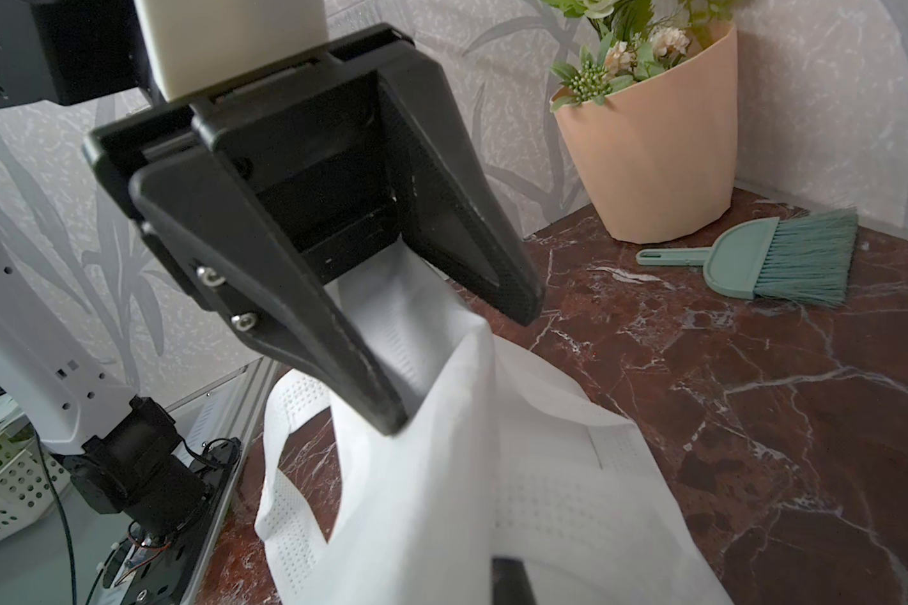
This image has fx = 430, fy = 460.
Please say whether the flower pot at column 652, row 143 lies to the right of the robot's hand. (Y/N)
Y
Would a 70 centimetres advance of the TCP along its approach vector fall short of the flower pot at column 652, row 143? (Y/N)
N
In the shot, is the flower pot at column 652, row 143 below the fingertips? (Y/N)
N
